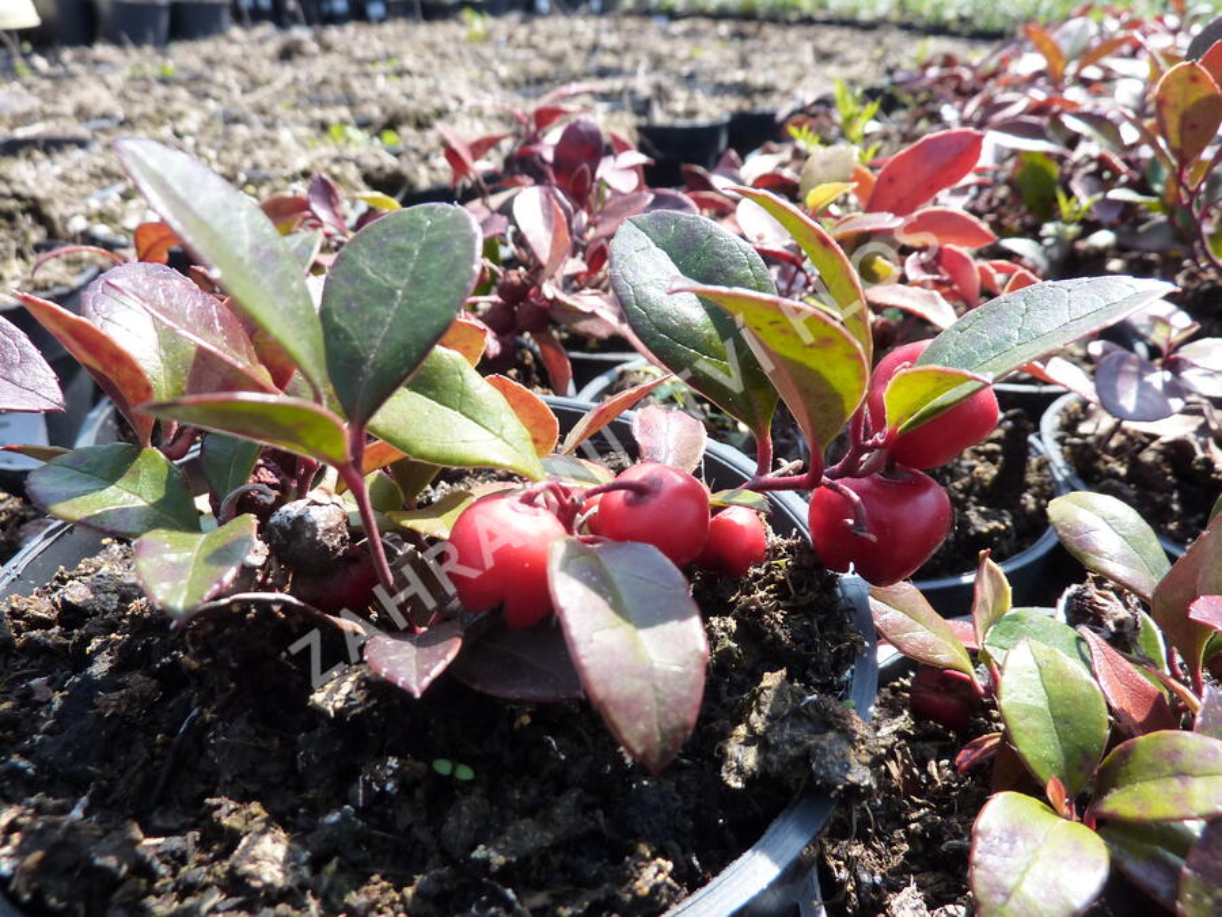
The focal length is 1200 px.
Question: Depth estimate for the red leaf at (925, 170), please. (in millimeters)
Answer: 179

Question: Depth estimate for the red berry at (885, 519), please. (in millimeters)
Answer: 114

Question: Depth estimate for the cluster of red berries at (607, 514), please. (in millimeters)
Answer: 112

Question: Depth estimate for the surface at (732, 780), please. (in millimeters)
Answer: 112

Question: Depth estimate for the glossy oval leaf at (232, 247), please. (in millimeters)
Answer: 92

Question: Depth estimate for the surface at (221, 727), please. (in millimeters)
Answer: 113

